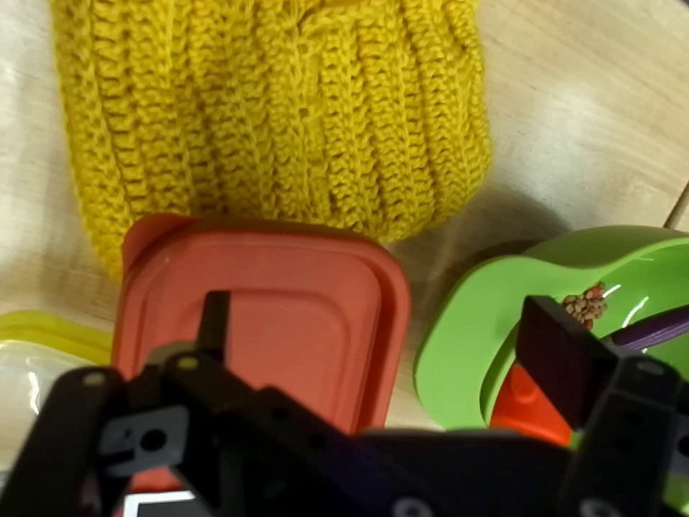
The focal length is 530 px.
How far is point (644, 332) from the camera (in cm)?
29.5
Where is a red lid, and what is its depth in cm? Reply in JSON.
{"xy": [297, 329], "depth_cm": 21.4}
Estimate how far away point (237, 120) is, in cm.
21.8
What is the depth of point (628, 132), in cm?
32.2
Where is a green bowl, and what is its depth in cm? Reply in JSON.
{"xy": [457, 359], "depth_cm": 25.7}
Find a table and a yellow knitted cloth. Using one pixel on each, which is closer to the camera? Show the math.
Table: at (576, 130), depth ≈ 31.1 cm
Yellow knitted cloth: at (275, 114), depth ≈ 22.6 cm
Compare the depths: 22.6 < 31.1
Closer to the camera: yellow knitted cloth
